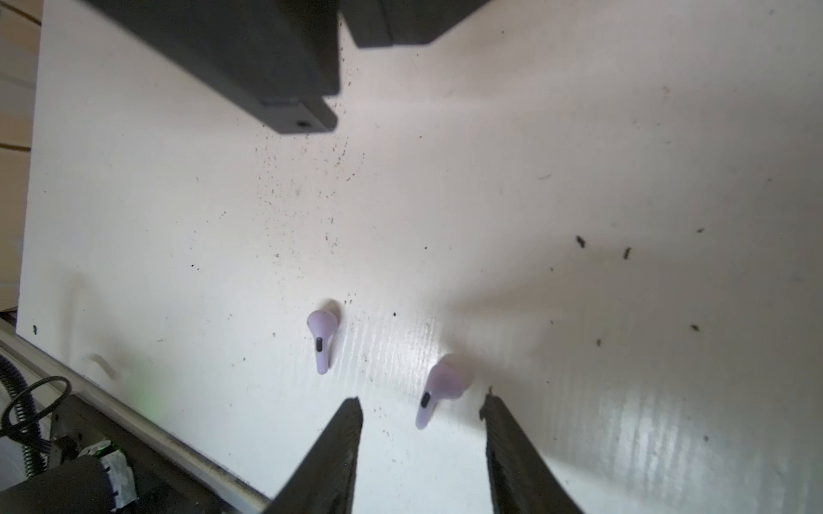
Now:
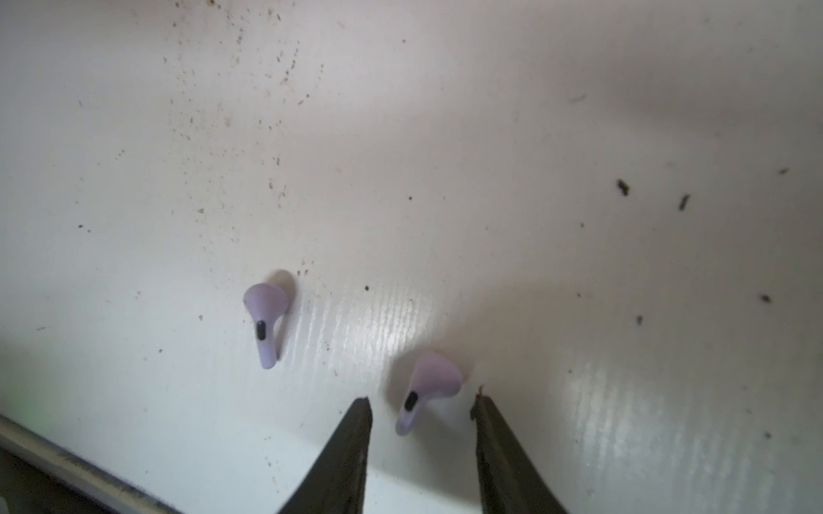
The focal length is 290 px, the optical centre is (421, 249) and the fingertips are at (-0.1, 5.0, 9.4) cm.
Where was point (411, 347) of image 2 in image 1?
[427, 360]
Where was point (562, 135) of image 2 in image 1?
[534, 203]
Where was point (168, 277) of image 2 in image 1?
[252, 303]
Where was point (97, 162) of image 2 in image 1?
[206, 219]
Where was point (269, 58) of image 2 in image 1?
[327, 149]
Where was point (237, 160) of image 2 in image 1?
[303, 219]
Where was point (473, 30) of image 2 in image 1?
[468, 129]
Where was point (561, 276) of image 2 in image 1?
[537, 308]
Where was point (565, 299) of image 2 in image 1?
[541, 325]
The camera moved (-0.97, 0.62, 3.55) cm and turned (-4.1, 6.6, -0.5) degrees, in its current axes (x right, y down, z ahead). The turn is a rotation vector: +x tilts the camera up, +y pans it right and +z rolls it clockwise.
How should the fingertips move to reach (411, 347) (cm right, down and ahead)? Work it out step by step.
In image 1: (427, 360)
Lens distortion: small
With the camera's turn undone = (427, 360) rotated by (4.1, -6.6, 0.5) degrees = (393, 337)
Parallax in x = 393 - 411 = -18 px
Pixels from centre = 393 - 421 = -28 px
Depth = (focal length * move right - pixels from centre * move ahead) / parallax = (290 * (-0.97) - (-28) * 3.55) / (-18) = (-281.3 - (-99.4)) / (-18) = -181.9 / (-18) = 10.1 cm
Right of the camera ≈ -0.3 cm
Down from the camera ≈ 3.2 cm
Offset = (right, down, depth) - fingertips = (-0.3, 3.2, 10.1) - (-0.1, 5.0, 9.4) = (-0.2, -1.8, 0.7) cm
Would closing now pinch that exact spot? maybe
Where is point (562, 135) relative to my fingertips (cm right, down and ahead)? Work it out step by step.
In image 1: (534, 203)
Lens distortion: small
With the camera's turn undone = (534, 203) rotated by (4.1, -6.6, 0.5) degrees = (499, 184)
Parallax in x = 499 - 562 = -63 px
Pixels from centre = 499 - 421 = 78 px
Depth = (focal length * move right - pixels from centre * move ahead) / parallax = (290 * (-0.97) - 78 * 3.55) / (-63) = (-281.3 - 276.9) / (-63) = -558.2 / (-63) = 8.9 cm
Right of the camera ≈ 4.3 cm
Down from the camera ≈ -3.3 cm
Offset = (right, down, depth) - fingertips = (4.3, -3.3, 8.9) - (-0.1, 5.0, 9.4) = (4.4, -8.3, -0.5) cm
Would closing now pinch that exact spot? no
